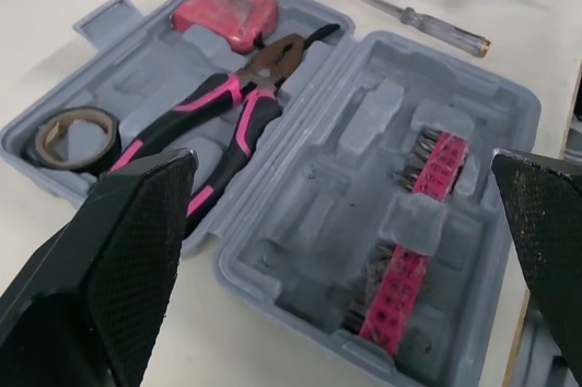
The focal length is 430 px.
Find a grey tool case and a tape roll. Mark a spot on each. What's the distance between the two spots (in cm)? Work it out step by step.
Grey tool case: pixel (300, 220), depth ≈ 21.9 cm
Tape roll: pixel (53, 130), depth ≈ 23.0 cm
Offset in the image plane ≈ 14.0 cm
Depth offset = 23.0 - 21.9 = 1.1 cm
Total distance = √(offset in the image plane² + depth offset²) = √(14.0² + 1.1²) = 14.0 cm
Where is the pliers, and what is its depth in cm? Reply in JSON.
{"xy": [254, 85], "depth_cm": 26.2}
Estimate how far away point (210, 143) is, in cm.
23.8
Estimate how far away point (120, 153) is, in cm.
23.1
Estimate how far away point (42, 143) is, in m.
0.223
